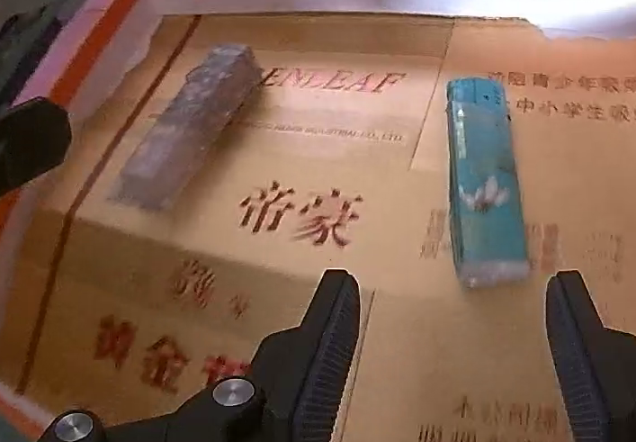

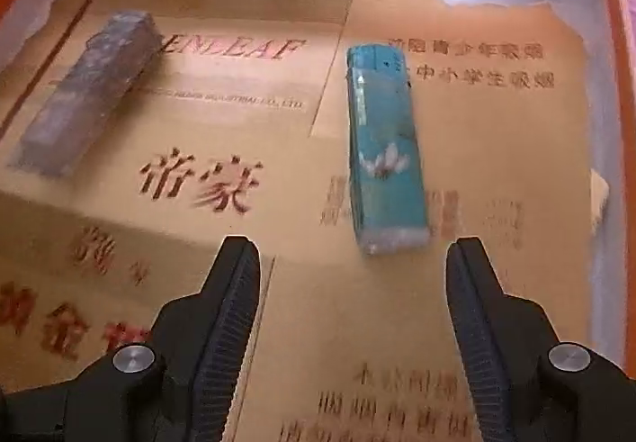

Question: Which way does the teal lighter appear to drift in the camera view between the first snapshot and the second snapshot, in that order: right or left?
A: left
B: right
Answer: A

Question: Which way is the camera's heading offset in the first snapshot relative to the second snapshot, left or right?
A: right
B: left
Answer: B

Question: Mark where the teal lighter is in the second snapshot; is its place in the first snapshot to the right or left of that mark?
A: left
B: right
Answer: B

